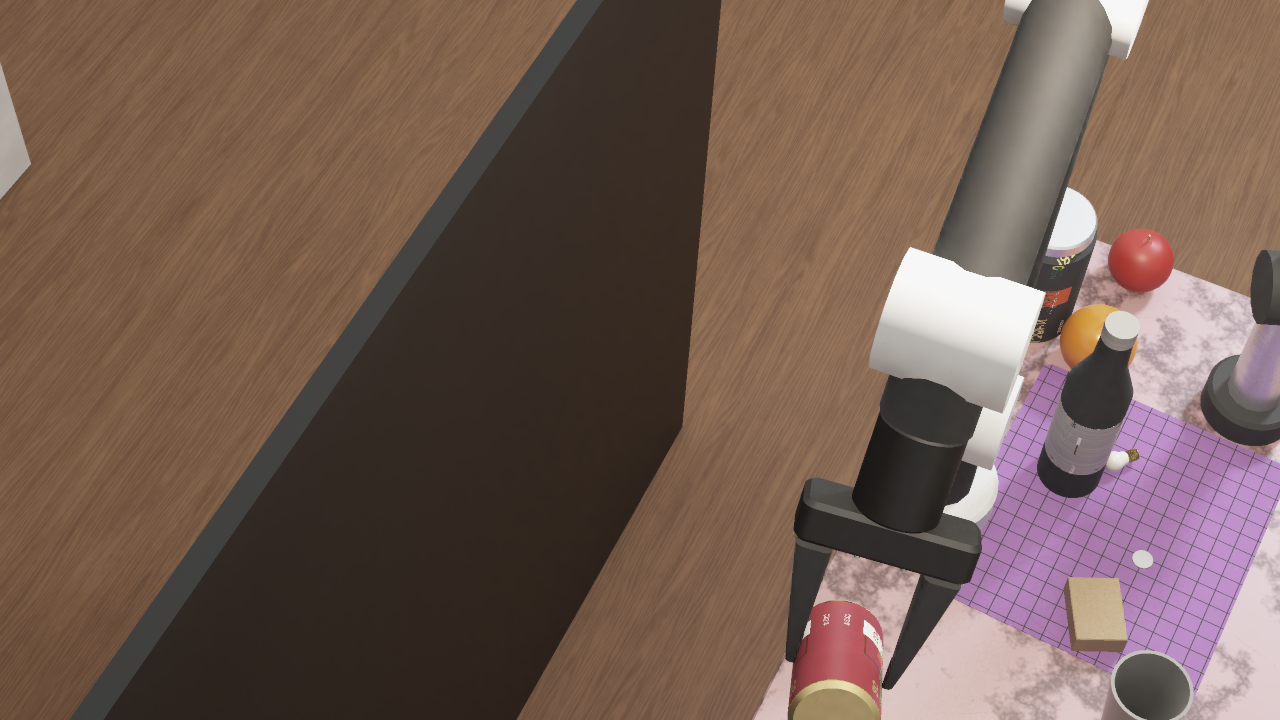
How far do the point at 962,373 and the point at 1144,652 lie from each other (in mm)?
489

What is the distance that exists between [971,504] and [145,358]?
132.5cm

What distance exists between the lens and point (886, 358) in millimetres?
1416

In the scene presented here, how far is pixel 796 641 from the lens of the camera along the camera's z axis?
5.046ft

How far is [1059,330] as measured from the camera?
2.074 meters

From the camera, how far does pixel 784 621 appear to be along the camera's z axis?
8.639 ft

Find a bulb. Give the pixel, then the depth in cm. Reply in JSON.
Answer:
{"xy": [1121, 459], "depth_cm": 198.5}

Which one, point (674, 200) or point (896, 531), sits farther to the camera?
point (674, 200)

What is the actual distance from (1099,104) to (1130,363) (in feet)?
3.974

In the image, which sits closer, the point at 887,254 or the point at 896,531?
the point at 896,531

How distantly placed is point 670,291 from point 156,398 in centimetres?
77.1

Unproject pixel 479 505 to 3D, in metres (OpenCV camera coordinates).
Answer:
(-0.154, 0.140, 2.041)

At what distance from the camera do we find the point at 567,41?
177.4 centimetres

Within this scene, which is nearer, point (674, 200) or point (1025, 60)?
point (1025, 60)

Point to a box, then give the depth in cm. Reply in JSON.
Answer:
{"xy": [1095, 614], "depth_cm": 188.2}

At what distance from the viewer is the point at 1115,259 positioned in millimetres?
2096

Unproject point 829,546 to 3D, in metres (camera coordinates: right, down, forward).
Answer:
(0.133, 0.131, 1.486)

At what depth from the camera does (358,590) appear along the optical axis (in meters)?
1.795

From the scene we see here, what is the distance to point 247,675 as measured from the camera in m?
1.623
